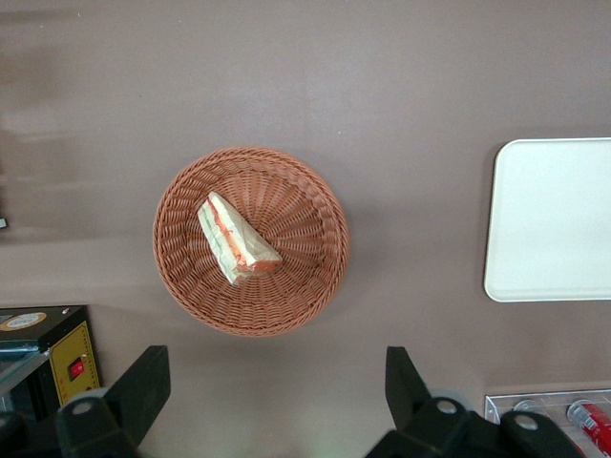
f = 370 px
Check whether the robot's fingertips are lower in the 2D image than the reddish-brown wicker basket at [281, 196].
yes

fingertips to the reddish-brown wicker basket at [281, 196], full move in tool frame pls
2.7 cm to the left, 4.2 cm up, 42.1 cm forward

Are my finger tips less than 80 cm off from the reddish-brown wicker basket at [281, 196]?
yes

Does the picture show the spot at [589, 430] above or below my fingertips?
below

